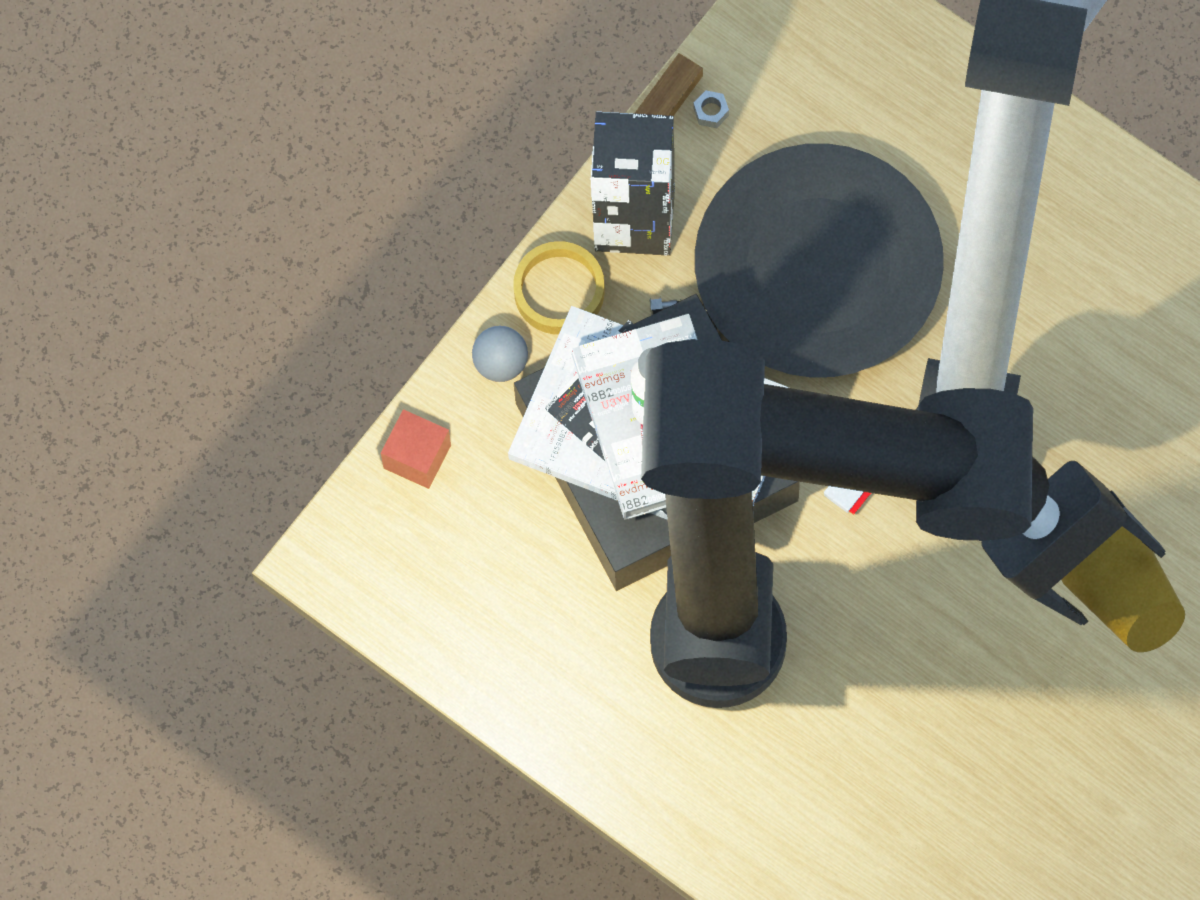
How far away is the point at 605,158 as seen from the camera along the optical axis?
5.157 m

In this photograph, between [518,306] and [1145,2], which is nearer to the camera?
[518,306]

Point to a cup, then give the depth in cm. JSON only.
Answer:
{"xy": [1128, 592], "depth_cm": 493.9}

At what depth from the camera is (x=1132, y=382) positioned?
5294 mm

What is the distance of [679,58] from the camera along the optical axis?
5.387 meters

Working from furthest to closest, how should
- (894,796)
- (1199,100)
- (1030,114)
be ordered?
(1199,100), (894,796), (1030,114)

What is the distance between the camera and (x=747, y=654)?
16.642 ft

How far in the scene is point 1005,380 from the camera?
5.082m

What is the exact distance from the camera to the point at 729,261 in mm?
5332

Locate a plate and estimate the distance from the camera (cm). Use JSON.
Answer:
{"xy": [819, 259], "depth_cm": 533.7}

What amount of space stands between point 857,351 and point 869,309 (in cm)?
5.1

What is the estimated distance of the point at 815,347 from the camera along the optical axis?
530.2 cm

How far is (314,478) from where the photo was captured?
6.116 metres

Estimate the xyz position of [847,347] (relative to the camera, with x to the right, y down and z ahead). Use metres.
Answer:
(0.250, -0.103, 5.300)

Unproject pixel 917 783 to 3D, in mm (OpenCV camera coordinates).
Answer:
(312, 328, 5170)

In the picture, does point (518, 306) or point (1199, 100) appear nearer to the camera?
point (518, 306)

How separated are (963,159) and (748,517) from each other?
0.743m

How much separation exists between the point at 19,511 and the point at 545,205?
717 millimetres

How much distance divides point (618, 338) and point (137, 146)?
1230mm
